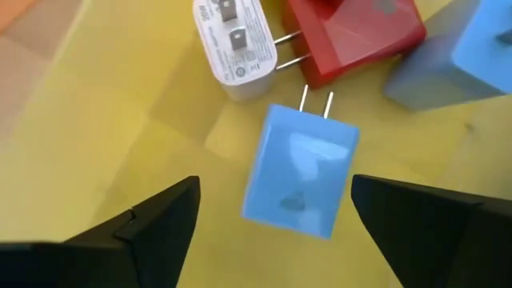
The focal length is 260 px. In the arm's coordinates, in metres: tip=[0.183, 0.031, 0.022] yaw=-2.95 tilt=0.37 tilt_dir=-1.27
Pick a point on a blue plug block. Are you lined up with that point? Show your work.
Blue plug block: pixel (300, 173)
Where the gripper would land: (278, 183)
Offset right in the image ≈ 0.010 m
Offset up in the image ≈ 0.004 m
Image right, in the arm's axes = (cos(yaw), sin(yaw)) = (cos(-2.95), sin(-2.95)) = (-0.982, -0.190)
Image up, in the arm's axes = (-sin(yaw), cos(yaw)) = (0.190, -0.982)
Move = offset right × image right + offset up × image up = 0.010 × (-0.982, -0.190) + 0.004 × (0.190, -0.982) = (-0.009, -0.006) m
Target = tip + move = (0.183, 0.031) + (-0.009, -0.006) = (0.174, 0.025) m
Length of the move = √((-0.009)² + (-0.006)²) = 0.011 m
Lined up (within 0.02 m)? 0.011 < 0.02, so yes
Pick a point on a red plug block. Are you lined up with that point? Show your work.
Red plug block: pixel (357, 34)
Where the gripper would land: (278, 183)
Offset right in the image ≈ 0.037 m
Offset up in the image ≈ 0.069 m
Image right, in the arm's axes = (cos(yaw), sin(yaw)) = (cos(-2.95), sin(-2.95)) = (-0.982, -0.190)
Image up, in the arm's axes = (-sin(yaw), cos(yaw)) = (0.190, -0.982)
Move = offset right × image right + offset up × image up = 0.037 × (-0.982, -0.190) + 0.069 × (0.190, -0.982) = (-0.023, -0.075) m
Target = tip + move = (0.183, 0.031) + (-0.023, -0.075) = (0.160, -0.044) m
Length of the move = √((-0.023)² + (-0.075)²) = 0.078 m
Lined up (within 0.02 m)? 0.078 ≥ 0.02, so no
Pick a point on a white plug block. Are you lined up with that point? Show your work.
White plug block: pixel (233, 46)
Where the gripper would land: (278, 183)
Offset right in the image ≈ -0.020 m
Offset up in the image ≈ 0.057 m
Image right, in the arm's axes = (cos(yaw), sin(yaw)) = (cos(-2.95), sin(-2.95)) = (-0.982, -0.190)
Image up, in the arm's axes = (-sin(yaw), cos(yaw)) = (0.190, -0.982)
Move = offset right × image right + offset up × image up = -0.020 × (-0.982, -0.190) + 0.057 × (0.190, -0.982) = (0.030, -0.052) m
Target = tip + move = (0.183, 0.031) + (0.030, -0.052) = (0.213, -0.021) m
Length of the move = √(0.030² + (-0.052)²) = 0.060 m
Lined up (within 0.02 m)? 0.060 ≥ 0.02, so no
